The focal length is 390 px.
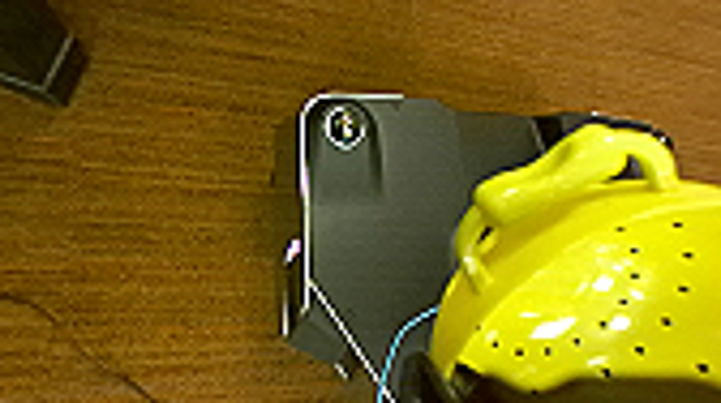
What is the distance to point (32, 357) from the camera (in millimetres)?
630

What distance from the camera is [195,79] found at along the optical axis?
70.5 centimetres

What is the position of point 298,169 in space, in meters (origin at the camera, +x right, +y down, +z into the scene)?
(-0.078, -0.041, 0.491)

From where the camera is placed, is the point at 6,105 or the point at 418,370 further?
the point at 6,105

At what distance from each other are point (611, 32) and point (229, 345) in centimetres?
125.6

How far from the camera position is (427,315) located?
46.7 cm

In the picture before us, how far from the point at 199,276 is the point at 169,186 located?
0.575 feet

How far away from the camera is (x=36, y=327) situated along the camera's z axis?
0.636 meters

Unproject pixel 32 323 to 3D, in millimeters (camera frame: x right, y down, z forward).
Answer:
(-535, 200, 634)

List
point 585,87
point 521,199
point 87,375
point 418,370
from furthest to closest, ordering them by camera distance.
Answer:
point 585,87 > point 87,375 > point 521,199 > point 418,370

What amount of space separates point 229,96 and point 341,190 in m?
0.363

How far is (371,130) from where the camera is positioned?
0.517m

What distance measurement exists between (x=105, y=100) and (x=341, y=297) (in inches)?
23.27

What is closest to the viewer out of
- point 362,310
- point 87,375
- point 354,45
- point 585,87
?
point 362,310

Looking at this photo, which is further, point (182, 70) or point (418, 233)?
point (182, 70)

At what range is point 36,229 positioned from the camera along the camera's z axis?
655 mm

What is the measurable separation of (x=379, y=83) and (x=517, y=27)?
372 millimetres

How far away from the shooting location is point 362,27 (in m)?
0.820

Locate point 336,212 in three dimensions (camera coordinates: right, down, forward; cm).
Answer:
(-2.9, 1.3, 48.2)

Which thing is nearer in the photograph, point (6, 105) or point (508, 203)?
point (508, 203)

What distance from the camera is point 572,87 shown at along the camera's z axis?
104.8 centimetres

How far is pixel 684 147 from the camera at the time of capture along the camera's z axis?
1149 millimetres

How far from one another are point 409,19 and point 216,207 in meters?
0.566
